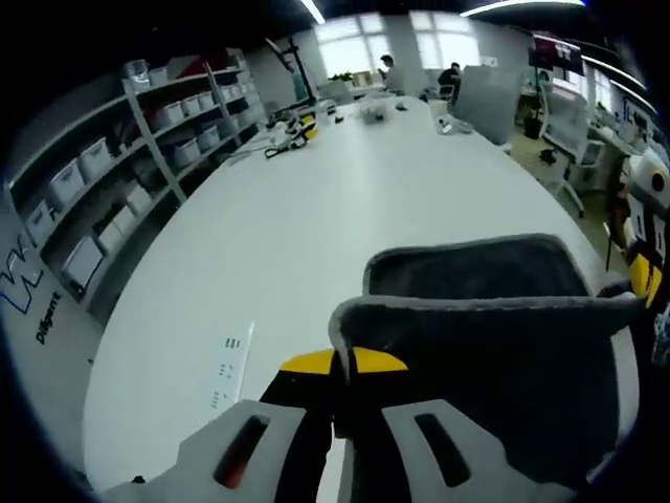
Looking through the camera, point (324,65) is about three hundred ninety-two centimetres away.
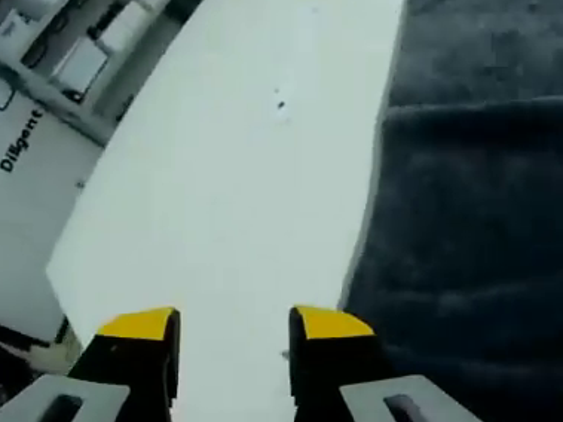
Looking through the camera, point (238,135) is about twenty-six centimetres away.
